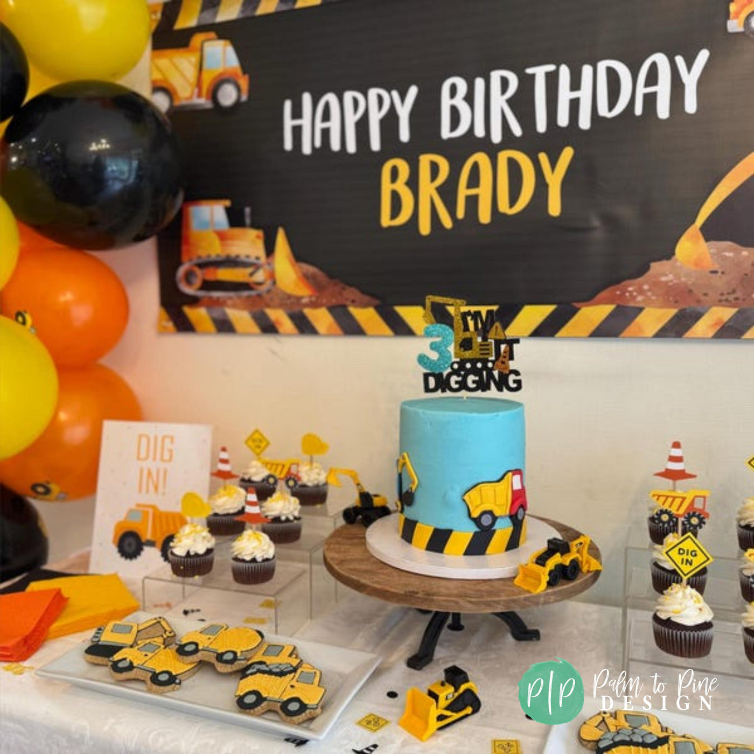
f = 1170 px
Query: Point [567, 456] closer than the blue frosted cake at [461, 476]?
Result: Nope.
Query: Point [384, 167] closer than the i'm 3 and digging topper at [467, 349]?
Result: Nope.
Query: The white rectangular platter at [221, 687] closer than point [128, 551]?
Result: Yep.
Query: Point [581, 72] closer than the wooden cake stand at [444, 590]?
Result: Nope.
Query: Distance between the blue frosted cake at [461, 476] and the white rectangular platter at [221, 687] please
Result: 36.1 cm.
